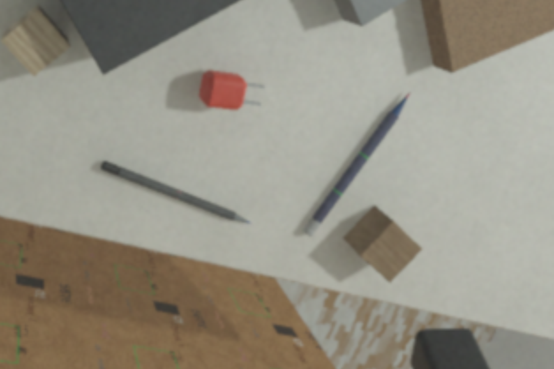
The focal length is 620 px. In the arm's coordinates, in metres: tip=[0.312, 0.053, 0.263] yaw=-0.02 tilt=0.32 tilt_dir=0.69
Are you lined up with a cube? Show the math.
Cube: pixel (36, 39)
Spot straight below the gripper: (38, 31)
Gap right in the picture: about -0.002 m
Gap up in the picture: about -0.005 m
Picture right, in the arm's axes = (cos(yaw), sin(yaw)) = (cos(-0.02), sin(-0.02)) = (1.000, -0.020)
Picture up, in the arm's axes = (-sin(yaw), cos(yaw)) = (0.020, 1.000)
Move = gap right * picture right + gap up * picture up = -0.002 * (1.000, -0.020) + (-0.005) * (0.020, 1.000) = (-0.002, -0.005) m
New position = tip + move = (0.312, 0.053) + (-0.002, -0.005) = (0.310, 0.048) m
Distance to move = sqrt((-0.002)^2 + (-0.005)^2) = 0.005 m
Lined up (within 0.02 m)? 0.005 < 0.02, so yes
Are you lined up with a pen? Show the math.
Pen: pixel (170, 191)
Spot straight below the gripper: (38, 31)
Gap right in the picture: about 0.079 m
Gap up in the picture: about -0.126 m
Picture right, in the arm's axes = (cos(yaw), sin(yaw)) = (cos(-0.02), sin(-0.02)) = (1.000, -0.020)
Picture up, in the arm's axes = (-sin(yaw), cos(yaw)) = (0.020, 1.000)
Move = gap right * picture right + gap up * picture up = 0.079 * (1.000, -0.020) + (-0.126) * (0.020, 1.000) = (0.076, -0.128) m
New position = tip + move = (0.312, 0.053) + (0.076, -0.128) = (0.388, -0.075) m
Distance to move = sqrt(0.076^2 + (-0.128)^2) = 0.149 m
Lined up (within 0.02 m)? 0.149 >= 0.02, so no
